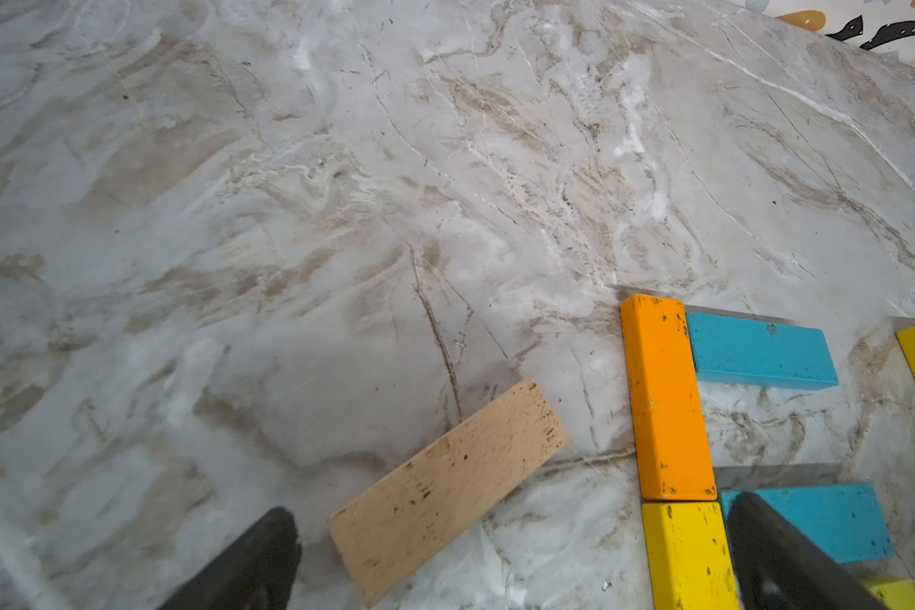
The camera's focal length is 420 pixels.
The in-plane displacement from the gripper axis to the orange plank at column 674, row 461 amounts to 7.5cm to the right and 5.3cm down.
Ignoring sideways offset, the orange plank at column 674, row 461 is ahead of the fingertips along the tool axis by 6.4cm.
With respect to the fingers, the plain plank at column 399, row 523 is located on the left.
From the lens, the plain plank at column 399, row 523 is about 14.1cm away.
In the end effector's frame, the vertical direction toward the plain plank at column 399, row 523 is down.
